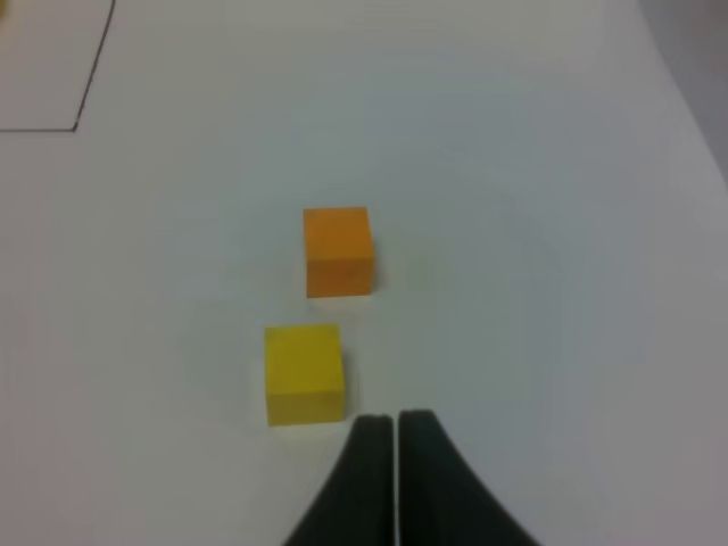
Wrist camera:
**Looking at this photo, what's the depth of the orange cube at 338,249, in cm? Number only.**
41.0

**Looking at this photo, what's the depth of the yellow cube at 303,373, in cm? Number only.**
35.7

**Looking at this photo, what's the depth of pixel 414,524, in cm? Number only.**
9.2

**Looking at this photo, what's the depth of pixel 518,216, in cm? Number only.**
49.7

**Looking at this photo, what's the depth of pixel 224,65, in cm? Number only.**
57.5

